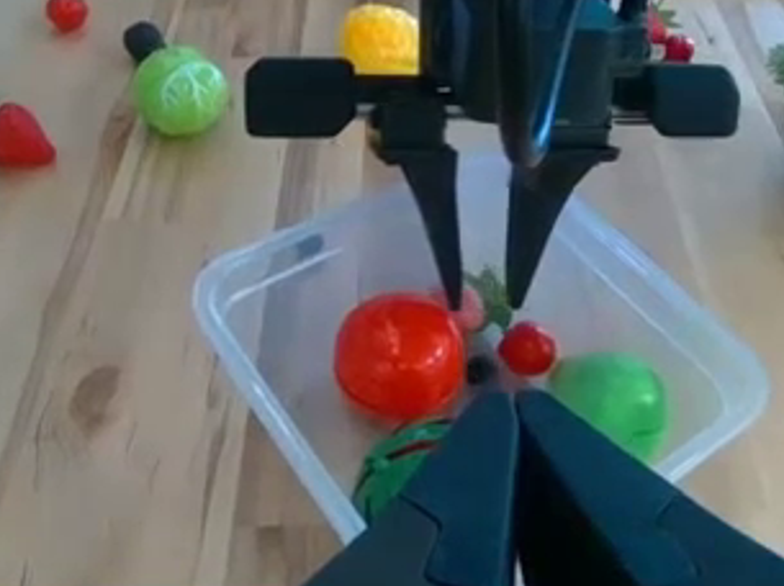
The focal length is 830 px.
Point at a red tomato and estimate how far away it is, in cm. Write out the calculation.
Position in the image: (402, 353)
Edges: (335, 357), (463, 357)
Apparent size = 463 - 335 = 128 px
Actual size ≈ 5.3 cm
Distance from the camera = focal length * actual size / apparent size = 830 * 5.3 / 128 = 34.4 cm
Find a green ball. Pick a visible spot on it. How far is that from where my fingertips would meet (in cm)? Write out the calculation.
Where the fingertips would meet: at (523, 422), depth ≈ 10.9 cm
Green ball: at (183, 91), depth ≈ 45.2 cm
Forward = object depth - fingertip depth = 45.2 - 10.9 = 34.3 cm
Right of the fingertips ≈ -15.2 cm
Down from the fingertips ≈ -12.2 cm
Total distance = sqrt(forward^2 + right^2 + down^2) = sqrt(34.3^2 + (-15.2)^2 + (-12.2)^2) = 39.5 cm
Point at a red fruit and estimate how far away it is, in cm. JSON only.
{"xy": [62, 8], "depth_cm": 52.6}
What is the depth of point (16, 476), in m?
0.328
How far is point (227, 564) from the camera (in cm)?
31.4
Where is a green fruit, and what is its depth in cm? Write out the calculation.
Position in the image: (607, 384)
Edges: (571, 358), (664, 428)
Apparent size = sqrt((664 - 571)^2 + (428 - 358)^2) = 116 px
Actual size ≈ 4.3 cm
Distance from the camera = focal length * actual size / apparent size = 830 * 4.3 / 116 = 30.8 cm
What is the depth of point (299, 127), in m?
0.307
